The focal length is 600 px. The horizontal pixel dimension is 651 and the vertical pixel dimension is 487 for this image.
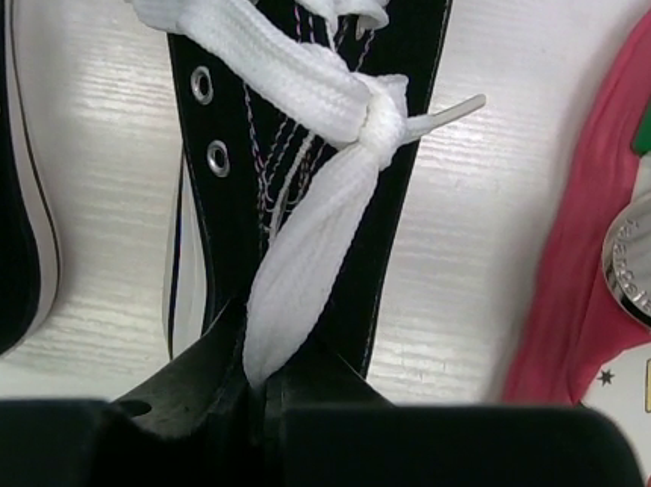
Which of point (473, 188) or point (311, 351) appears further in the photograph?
point (473, 188)

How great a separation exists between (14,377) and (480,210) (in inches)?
7.81

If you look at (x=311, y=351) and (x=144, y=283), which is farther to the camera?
(x=144, y=283)

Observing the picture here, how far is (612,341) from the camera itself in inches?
8.00

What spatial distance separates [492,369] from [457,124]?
0.337 ft

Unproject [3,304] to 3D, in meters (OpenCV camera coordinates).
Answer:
(-0.104, 0.020, 0.188)

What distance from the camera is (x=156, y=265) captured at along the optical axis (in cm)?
23.3

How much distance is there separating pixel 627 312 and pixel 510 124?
0.088m

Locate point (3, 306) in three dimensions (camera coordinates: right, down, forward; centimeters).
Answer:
(-10.4, 2.0, 18.8)

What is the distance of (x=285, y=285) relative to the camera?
0.345 feet

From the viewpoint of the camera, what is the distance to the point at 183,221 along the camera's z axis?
22.5cm

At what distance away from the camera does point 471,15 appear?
23.6 cm

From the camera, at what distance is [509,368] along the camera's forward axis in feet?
0.841

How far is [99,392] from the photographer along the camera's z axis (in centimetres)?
23.7

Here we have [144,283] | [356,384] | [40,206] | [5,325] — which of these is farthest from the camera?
[144,283]

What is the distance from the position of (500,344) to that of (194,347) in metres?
0.183

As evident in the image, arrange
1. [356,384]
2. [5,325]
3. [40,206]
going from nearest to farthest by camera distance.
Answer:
1. [356,384]
2. [5,325]
3. [40,206]

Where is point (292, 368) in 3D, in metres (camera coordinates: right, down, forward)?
(-0.005, 0.019, 0.092)

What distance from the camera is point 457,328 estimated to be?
0.252 metres

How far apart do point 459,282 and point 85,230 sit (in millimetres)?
151

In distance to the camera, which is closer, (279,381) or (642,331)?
(279,381)

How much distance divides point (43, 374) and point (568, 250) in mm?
211

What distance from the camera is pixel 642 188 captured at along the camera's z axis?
21.8cm
